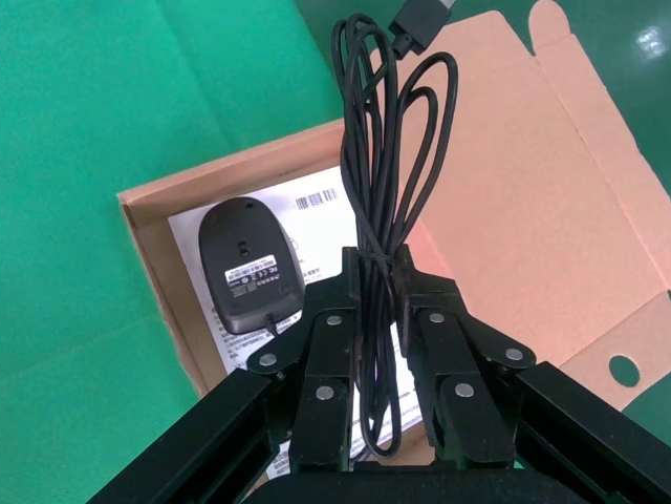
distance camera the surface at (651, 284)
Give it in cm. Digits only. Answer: 37.2
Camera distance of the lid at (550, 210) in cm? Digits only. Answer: 36.2
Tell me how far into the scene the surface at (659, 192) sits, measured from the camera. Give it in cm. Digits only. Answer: 40.5
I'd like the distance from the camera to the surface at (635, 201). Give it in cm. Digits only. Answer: 39.3
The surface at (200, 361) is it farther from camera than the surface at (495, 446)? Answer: Yes
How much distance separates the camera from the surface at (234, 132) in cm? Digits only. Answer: 36.5
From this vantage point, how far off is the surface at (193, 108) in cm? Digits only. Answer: 36.2
